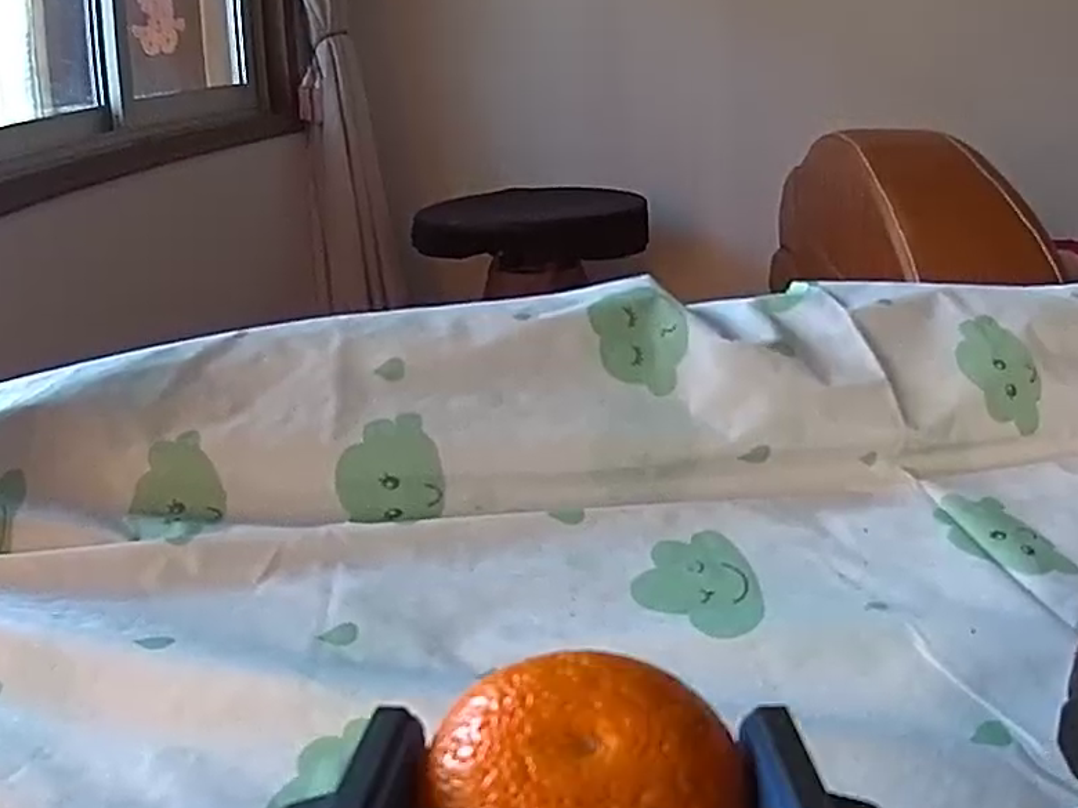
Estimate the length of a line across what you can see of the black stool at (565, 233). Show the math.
Real size ~ 54.6 cm
Opposite edges: (424, 255), (646, 222)
Apparent size = sqrt((646 - 424)**2 + (255 - 222)**2) = 224 px
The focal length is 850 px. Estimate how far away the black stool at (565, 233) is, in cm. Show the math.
Distance from the camera = focal length * real size / apparent size = 850 * 54.6 / 224 = 207.2 cm
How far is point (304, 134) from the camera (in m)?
2.05
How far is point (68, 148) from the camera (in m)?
1.29
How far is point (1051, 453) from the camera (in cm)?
36.3
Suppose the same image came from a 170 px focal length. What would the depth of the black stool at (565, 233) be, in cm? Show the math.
Distance from the camera = focal length * real size / apparent size = 170 * 54.6 / 224 = 41.4 cm
